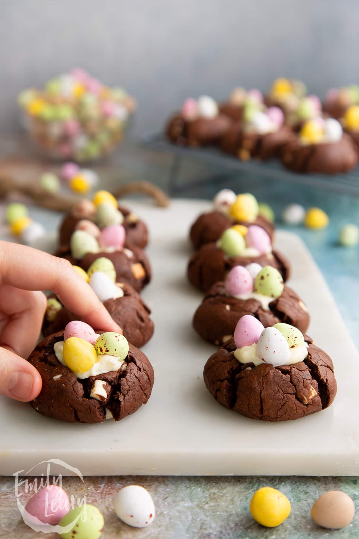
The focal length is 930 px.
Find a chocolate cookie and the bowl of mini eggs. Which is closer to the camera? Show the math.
Chocolate cookie: pixel (271, 385), depth: about 49.6 cm
Bowl of mini eggs: pixel (76, 117), depth: about 99.8 cm
Depths: 49.6 < 99.8
Closer: chocolate cookie
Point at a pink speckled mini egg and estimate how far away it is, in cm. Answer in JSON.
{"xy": [49, 505], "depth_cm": 45.2}
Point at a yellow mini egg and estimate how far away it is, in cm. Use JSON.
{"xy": [269, 507], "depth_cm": 45.2}
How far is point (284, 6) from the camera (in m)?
1.153
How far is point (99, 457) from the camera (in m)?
0.478
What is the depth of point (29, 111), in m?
1.005
